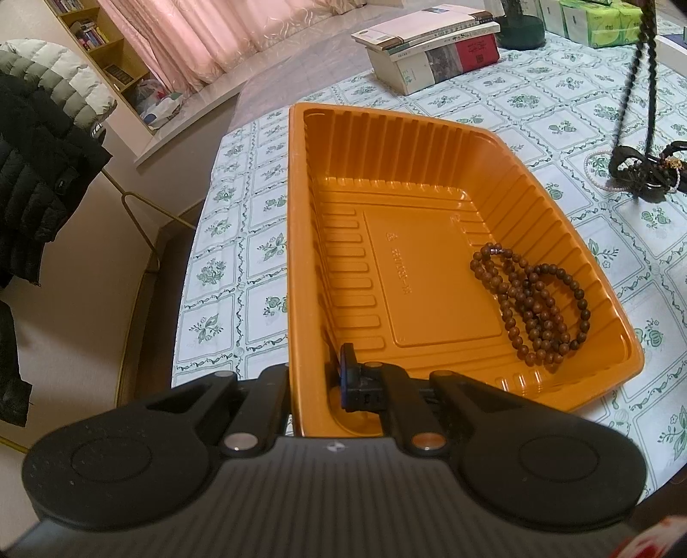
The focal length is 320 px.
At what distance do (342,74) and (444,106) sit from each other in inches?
14.70

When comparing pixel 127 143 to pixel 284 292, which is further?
pixel 127 143

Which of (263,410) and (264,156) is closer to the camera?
(263,410)

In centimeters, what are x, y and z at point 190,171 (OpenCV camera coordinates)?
(-71.9, -49.8, 142.7)

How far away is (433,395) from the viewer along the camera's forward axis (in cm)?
8.7

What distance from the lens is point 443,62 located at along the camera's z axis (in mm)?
454

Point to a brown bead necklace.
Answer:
(532, 304)

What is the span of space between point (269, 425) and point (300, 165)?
162 millimetres

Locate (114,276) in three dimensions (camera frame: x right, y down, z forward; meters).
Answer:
(-0.987, 0.023, 1.189)

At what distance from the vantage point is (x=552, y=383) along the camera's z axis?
0.171 meters

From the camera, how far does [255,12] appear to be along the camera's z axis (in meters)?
1.435

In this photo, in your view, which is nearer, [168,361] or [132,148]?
[168,361]

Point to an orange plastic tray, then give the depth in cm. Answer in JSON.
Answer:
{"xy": [386, 142], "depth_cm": 27.3}

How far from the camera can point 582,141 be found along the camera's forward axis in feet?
0.907

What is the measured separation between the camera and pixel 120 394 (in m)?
1.010

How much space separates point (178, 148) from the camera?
1.335 m

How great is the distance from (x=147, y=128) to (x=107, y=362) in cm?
124.3

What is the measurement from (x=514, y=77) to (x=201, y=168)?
55.80 inches

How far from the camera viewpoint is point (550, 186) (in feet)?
0.876
